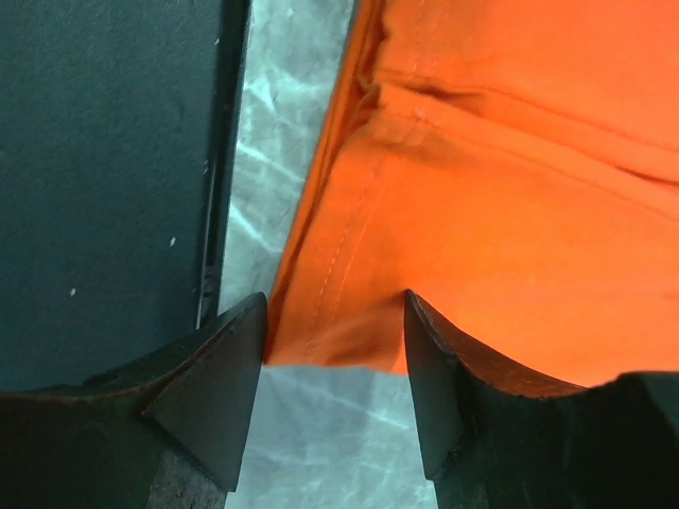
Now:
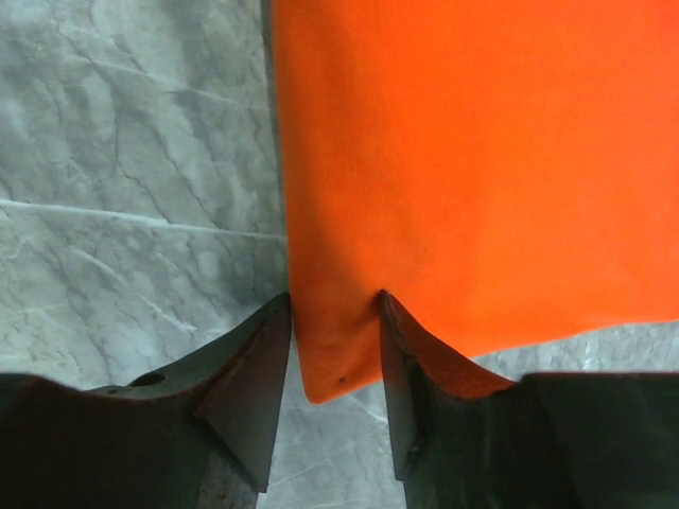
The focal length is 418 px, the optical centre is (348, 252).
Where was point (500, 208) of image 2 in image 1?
out of view
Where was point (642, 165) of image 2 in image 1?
out of view
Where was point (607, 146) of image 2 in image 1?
out of view
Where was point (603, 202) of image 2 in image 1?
out of view
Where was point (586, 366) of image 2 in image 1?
out of view
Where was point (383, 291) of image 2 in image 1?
moved
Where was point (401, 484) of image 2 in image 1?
on the gripper
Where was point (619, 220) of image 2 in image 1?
out of view
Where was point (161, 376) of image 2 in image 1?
on the gripper
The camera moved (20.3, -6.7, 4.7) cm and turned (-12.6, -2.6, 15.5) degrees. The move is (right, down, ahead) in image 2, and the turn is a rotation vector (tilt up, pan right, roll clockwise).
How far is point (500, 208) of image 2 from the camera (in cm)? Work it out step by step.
Same point in image 1: out of view, so can't triangulate
Estimated depth ~ 14.4 cm
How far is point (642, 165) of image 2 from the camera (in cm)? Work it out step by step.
Same point in image 1: out of view, so can't triangulate
Estimated depth ~ 15.0 cm
